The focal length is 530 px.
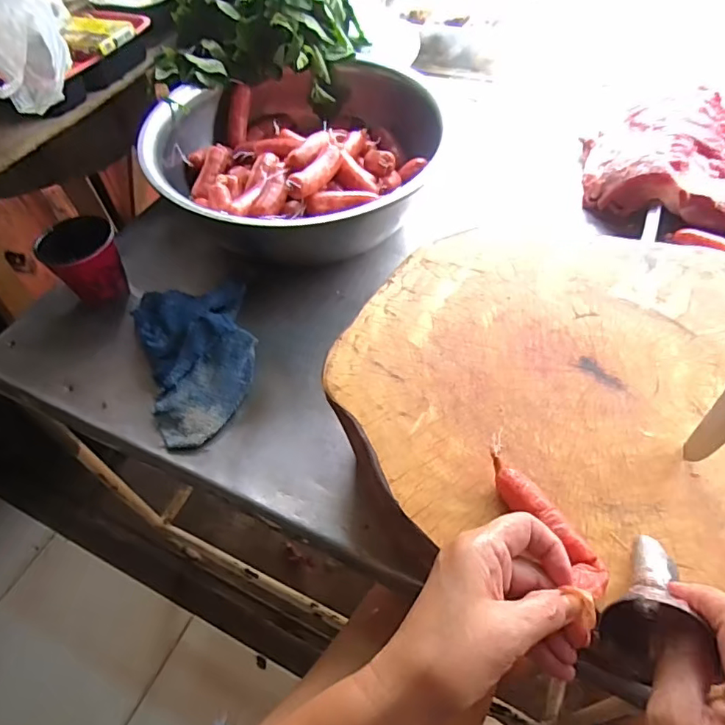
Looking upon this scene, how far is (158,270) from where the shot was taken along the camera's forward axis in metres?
0.734

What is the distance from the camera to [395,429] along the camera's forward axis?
0.420m

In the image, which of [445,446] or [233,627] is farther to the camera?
[233,627]

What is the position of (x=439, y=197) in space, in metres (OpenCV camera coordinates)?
(0.109, -0.234, 0.753)

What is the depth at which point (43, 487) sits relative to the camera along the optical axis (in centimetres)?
120.9

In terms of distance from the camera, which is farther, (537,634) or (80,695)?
(80,695)

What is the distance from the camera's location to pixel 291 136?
2.239 ft

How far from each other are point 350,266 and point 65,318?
1.185 ft

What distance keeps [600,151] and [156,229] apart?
1.975 feet

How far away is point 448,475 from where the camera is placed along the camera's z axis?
39.3 centimetres

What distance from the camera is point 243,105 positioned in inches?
28.87

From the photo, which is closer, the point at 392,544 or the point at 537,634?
the point at 537,634

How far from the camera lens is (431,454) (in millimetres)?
404

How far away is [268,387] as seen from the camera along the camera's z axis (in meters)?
0.570

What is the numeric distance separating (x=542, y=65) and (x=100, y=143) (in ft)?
2.473

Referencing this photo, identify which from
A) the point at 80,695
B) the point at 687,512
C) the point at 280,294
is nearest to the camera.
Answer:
the point at 687,512

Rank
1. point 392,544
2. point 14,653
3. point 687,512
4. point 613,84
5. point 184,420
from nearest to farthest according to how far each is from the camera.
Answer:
point 687,512 → point 392,544 → point 184,420 → point 613,84 → point 14,653

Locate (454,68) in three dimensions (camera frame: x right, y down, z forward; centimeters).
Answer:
(17.1, -54.7, 98.9)

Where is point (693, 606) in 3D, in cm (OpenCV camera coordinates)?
(16.4, 12.1, 26.3)

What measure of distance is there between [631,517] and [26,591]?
1.219 metres

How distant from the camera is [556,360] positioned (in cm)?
44.8

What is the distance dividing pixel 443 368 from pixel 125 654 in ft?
3.119

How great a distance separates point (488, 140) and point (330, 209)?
14.31 inches
